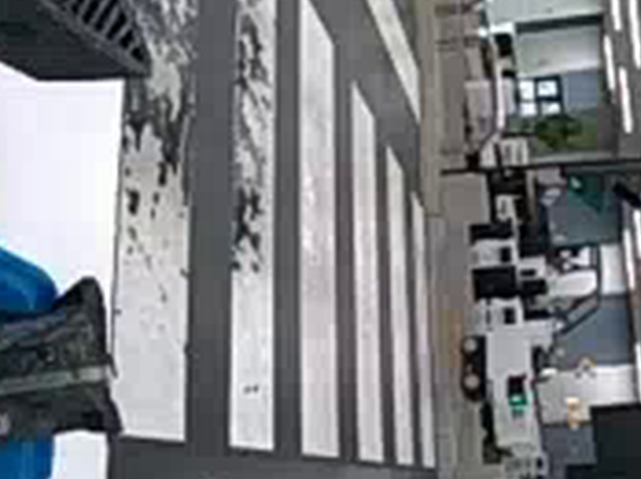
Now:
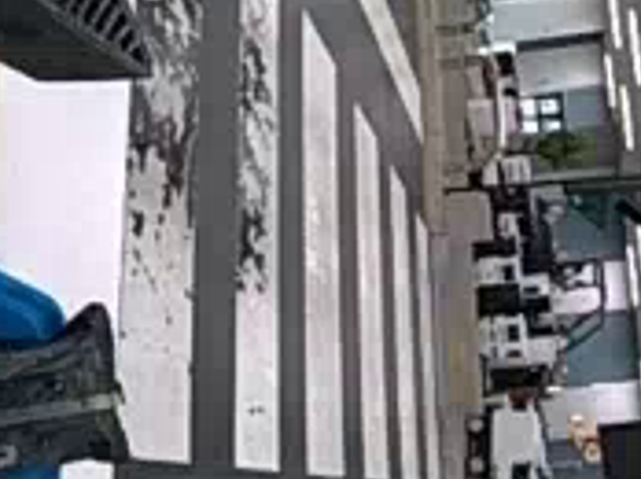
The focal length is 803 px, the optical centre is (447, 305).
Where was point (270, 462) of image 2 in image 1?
[265, 441]
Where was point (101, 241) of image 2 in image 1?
[95, 215]
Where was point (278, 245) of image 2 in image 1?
[274, 224]
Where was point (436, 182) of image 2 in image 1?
[433, 163]
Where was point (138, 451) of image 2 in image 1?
[132, 428]
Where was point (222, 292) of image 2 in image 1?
[218, 271]
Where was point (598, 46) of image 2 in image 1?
[598, 27]
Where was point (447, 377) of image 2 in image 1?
[443, 358]
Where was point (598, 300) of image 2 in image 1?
[594, 283]
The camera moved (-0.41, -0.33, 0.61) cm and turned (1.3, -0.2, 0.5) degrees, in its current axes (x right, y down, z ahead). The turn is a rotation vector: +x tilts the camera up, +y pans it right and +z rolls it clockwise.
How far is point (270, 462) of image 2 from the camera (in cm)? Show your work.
Match in image 1: (265, 441)
Lens distortion: small
Corrected for the turn = (265, 441) rotated by (-1.3, 0.2, -0.5) degrees = (268, 461)
Disparity in x = 268 - 270 = -2 px, too small to triangulate
Depth by eye: about 295.2 cm
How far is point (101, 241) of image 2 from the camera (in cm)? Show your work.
Match in image 1: (95, 215)
Lens distortion: small
Corrected for the turn = (95, 215) rotated by (-1.3, 0.2, -0.5) degrees = (98, 237)
Disparity in y = 237 - 241 = -4 px, too small to triangulate
Depth by eye: about 64.0 cm
